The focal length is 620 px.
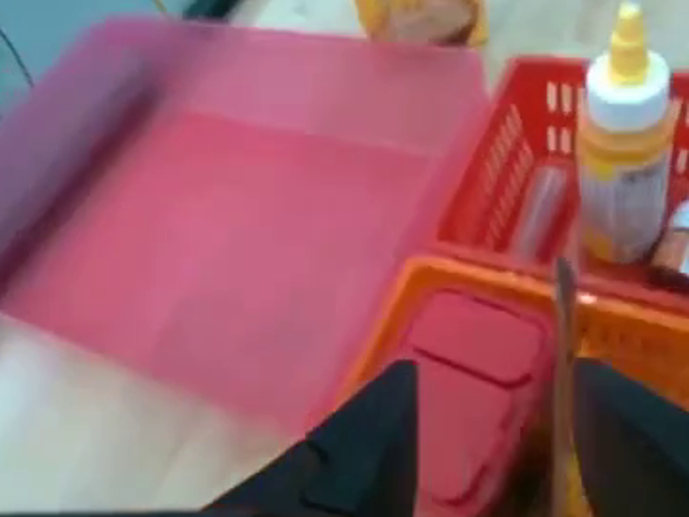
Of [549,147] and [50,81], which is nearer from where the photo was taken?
[549,147]

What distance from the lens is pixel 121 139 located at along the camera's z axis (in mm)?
419

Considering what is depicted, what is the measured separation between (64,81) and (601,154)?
30.4cm

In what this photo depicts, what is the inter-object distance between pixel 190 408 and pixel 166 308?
0.060m

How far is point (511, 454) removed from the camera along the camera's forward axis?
0.162 metres

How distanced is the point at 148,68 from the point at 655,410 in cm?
39.1

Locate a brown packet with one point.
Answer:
[565, 381]

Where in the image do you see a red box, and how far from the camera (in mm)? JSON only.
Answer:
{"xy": [465, 381], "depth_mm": 171}

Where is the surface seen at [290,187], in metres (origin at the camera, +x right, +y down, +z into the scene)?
(-0.029, -0.040, 0.358)

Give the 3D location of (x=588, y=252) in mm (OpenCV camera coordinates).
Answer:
(111, -3, 271)

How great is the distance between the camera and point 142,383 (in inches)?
12.51

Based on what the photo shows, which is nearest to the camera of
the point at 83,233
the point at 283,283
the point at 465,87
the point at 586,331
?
the point at 586,331

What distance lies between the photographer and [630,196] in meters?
0.227

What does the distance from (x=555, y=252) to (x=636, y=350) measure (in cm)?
7.9

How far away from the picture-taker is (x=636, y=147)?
20.6cm

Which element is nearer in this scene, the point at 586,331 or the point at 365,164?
the point at 586,331

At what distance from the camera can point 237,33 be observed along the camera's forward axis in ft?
1.123

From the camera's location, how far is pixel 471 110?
29.6 cm

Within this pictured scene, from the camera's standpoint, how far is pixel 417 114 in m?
0.324
